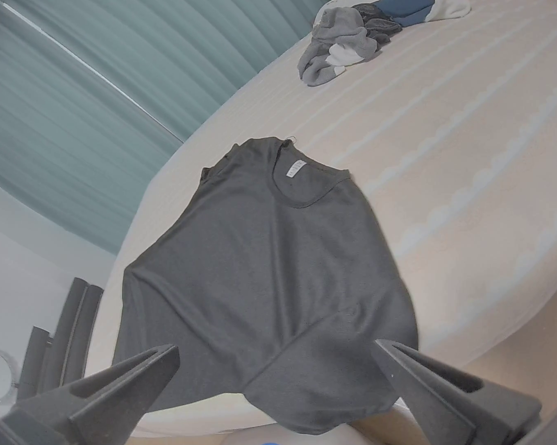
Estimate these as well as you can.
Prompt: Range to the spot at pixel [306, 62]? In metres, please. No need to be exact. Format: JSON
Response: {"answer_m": 0.50}

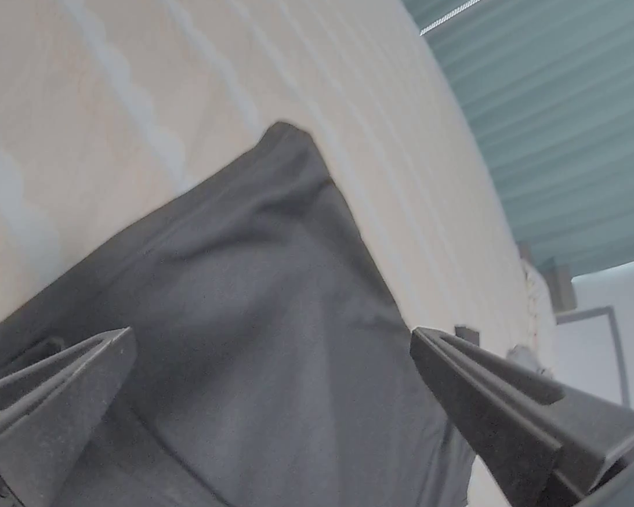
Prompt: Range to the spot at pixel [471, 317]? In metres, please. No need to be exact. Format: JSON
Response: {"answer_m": 0.51}

